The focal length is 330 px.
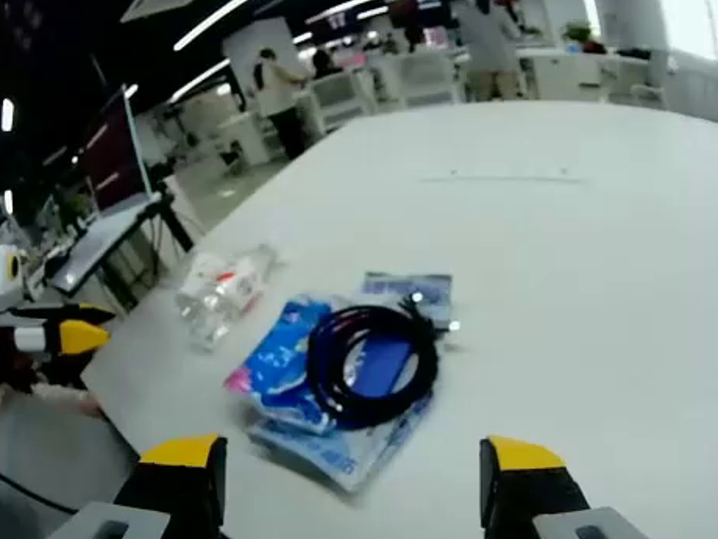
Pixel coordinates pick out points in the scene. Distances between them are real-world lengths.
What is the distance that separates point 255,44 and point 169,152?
82.48 inches

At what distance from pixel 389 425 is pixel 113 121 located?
719 millimetres

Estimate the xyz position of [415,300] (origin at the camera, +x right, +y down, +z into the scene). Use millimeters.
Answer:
(53, 29, 304)

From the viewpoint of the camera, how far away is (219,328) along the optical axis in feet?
1.28

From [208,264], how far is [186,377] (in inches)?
6.53

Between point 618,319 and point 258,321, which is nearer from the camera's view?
point 618,319

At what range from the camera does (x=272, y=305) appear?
409mm

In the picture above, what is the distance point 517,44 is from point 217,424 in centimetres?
309.5

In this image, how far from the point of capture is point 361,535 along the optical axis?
17.2 centimetres

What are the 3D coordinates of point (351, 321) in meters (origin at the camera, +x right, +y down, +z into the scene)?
(-0.006, 0.048, 0.302)

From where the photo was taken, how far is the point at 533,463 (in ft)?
0.25

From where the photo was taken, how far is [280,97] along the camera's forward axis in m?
2.92

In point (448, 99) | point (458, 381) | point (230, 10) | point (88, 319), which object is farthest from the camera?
point (230, 10)

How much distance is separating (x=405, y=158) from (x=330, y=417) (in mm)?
579

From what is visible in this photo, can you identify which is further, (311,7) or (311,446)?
(311,7)

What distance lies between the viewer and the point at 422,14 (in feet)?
7.96

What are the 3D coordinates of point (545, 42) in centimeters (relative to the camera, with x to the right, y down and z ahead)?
(281.7, -340.4, 346.0)

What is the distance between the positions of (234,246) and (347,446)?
0.47 metres

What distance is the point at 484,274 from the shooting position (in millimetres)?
339

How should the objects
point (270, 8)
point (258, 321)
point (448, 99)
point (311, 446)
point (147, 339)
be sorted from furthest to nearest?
point (270, 8) → point (448, 99) → point (147, 339) → point (258, 321) → point (311, 446)

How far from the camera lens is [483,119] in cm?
77.2

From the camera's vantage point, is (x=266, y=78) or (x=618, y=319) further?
(x=266, y=78)

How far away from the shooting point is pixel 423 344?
0.27 metres
